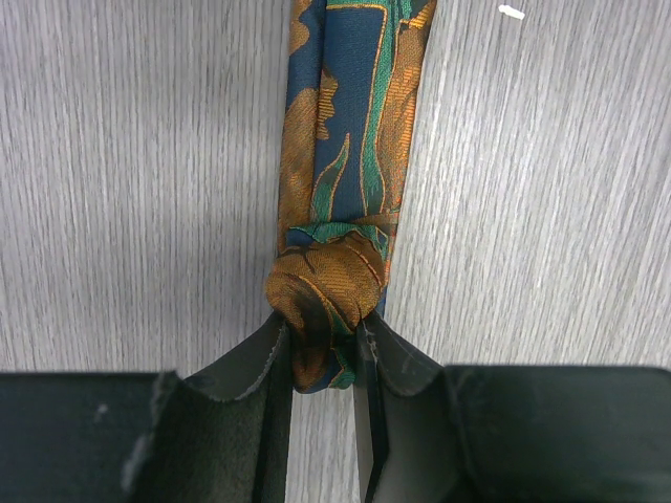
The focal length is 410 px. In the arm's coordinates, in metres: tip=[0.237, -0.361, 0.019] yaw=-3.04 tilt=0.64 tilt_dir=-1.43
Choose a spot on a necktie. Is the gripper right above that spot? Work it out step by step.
Necktie: at (354, 51)
Going straight down, the gripper lands at: (327, 304)
Offset right in the picture: about 0.009 m
Offset up in the picture: about 0.082 m
Picture right, in the arm's axes = (cos(yaw), sin(yaw)) = (cos(-3.04), sin(-3.04)) = (-0.995, -0.101)
Picture up, in the arm's axes = (-sin(yaw), cos(yaw)) = (0.101, -0.995)
Move = offset right * picture right + offset up * picture up = 0.009 * (-0.995, -0.101) + 0.082 * (0.101, -0.995) = (-0.001, -0.082) m
Target = tip + move = (0.237, -0.361) + (-0.001, -0.082) = (0.236, -0.443) m
Distance to move = sqrt((-0.001)^2 + (-0.082)^2) = 0.082 m
Lined up (within 0.02 m)? 0.082 >= 0.02, so no
